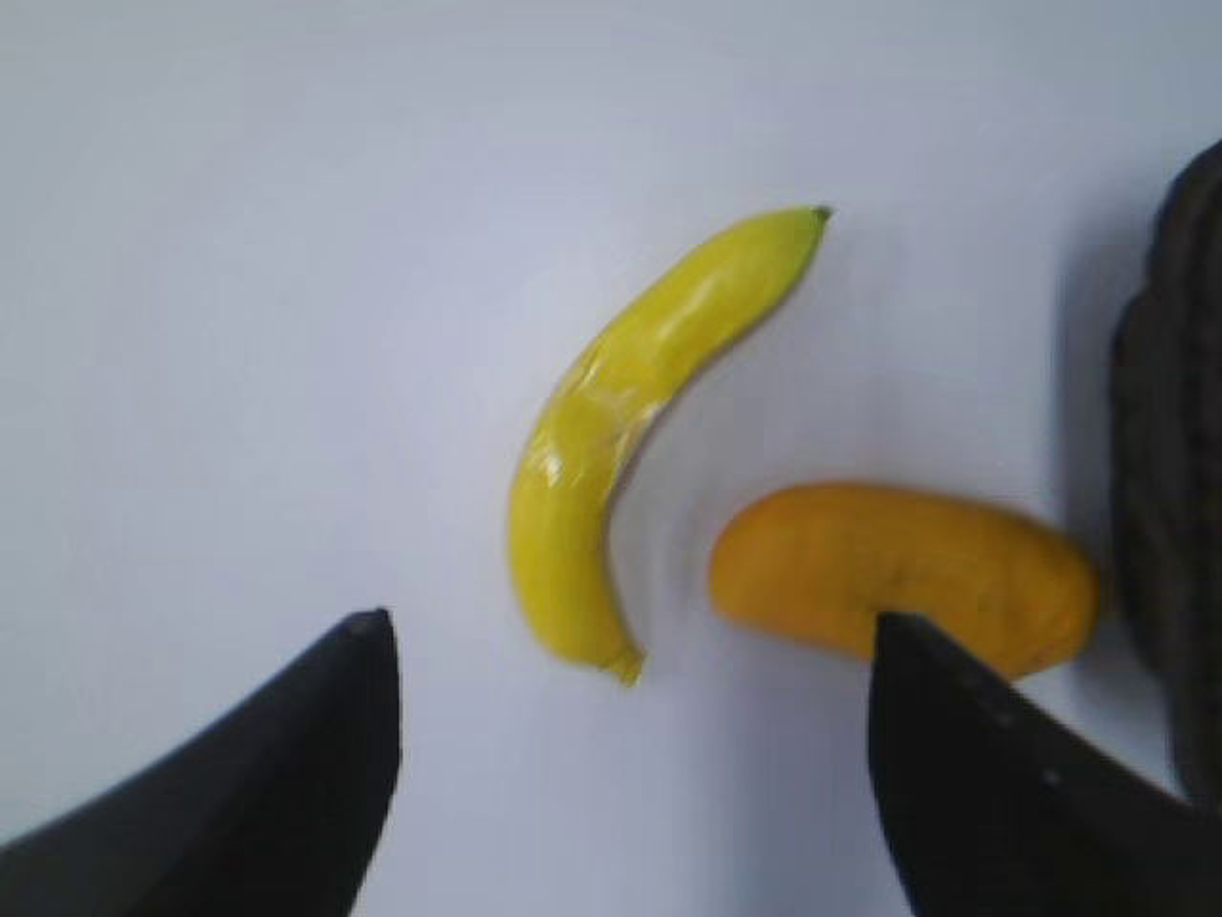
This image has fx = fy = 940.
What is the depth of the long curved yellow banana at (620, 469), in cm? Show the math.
Physical span ≈ 14.9 cm
Opposite edges: (546, 647), (719, 233)
Span in pixels = sqrt((719 - 546)^2 + (647 - 233)^2) = 449 px
Distance from the camera = focal length * physical span / span in pixels = 940 * 14.9 / 449 = 31.2 cm
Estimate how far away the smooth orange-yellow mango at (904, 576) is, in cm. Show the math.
Physical span ≈ 12.3 cm
Opposite edges: (713, 554), (1098, 600)
Span in pixels = sqrt((1098 - 713)^2 + (600 - 554)^2) = 388 px
Distance from the camera = focal length * physical span / span in pixels = 940 * 12.3 / 388 = 29.8 cm
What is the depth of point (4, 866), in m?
0.068
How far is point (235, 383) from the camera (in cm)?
32.7
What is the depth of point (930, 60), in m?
0.332
